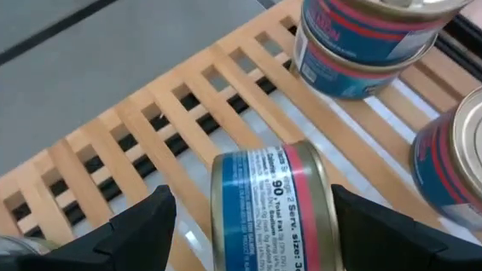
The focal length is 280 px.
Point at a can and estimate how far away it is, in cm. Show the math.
Position in the image: (275, 233)
Edge pixels: (212, 230), (336, 220)
Size in the image = √((336 - 212)² + (230 - 220)²) = 124 px
True size ≈ 4.1 cm
Distance from the camera = focal length × true size / size in the image = 280 × 4.1 / 124 = 9.3 cm
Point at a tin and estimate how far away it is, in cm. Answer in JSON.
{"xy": [347, 80], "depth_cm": 17.6}
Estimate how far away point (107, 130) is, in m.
0.19
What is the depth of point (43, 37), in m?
1.23
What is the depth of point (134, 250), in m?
0.07
